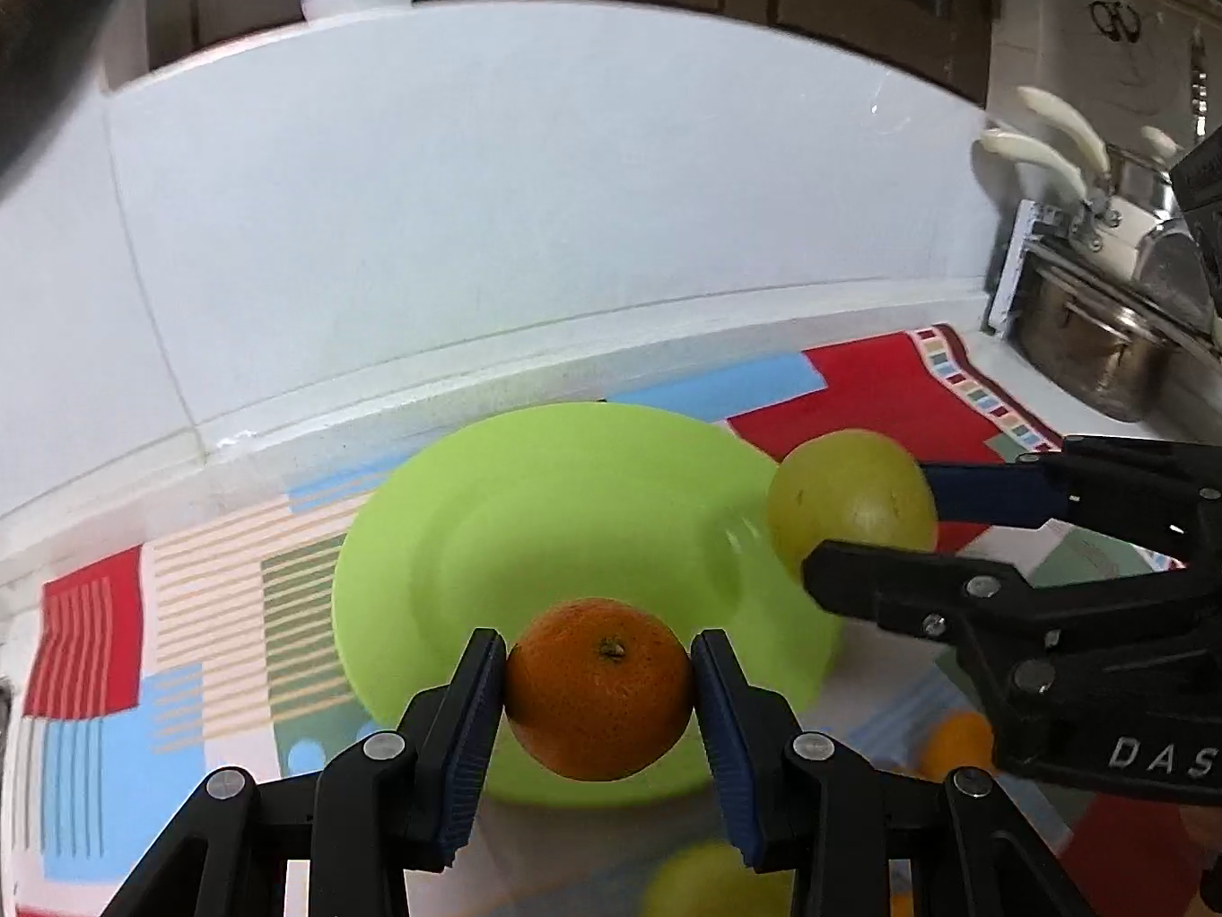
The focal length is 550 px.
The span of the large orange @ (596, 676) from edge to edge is 3.8 centimeters.
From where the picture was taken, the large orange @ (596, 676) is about 9.8 centimeters away.
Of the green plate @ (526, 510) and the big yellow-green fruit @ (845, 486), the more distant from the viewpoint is the green plate.
